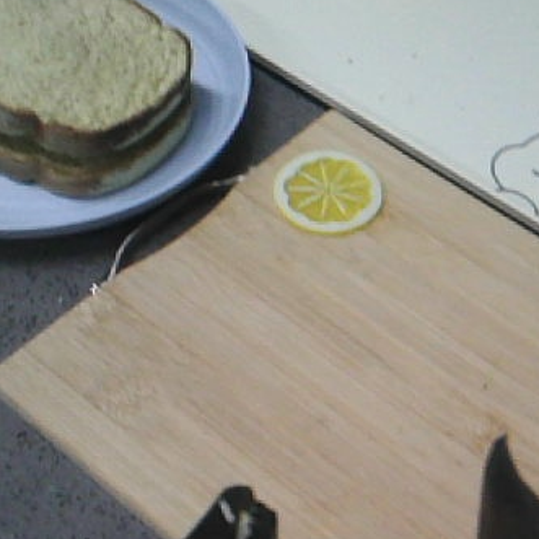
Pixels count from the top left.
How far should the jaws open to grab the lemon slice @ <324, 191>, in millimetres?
57
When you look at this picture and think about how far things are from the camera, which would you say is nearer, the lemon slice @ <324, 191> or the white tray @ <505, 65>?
lemon slice
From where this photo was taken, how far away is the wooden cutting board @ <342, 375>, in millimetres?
368
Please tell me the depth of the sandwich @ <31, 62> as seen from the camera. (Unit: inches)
15.8
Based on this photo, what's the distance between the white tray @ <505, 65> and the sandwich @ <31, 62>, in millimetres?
287
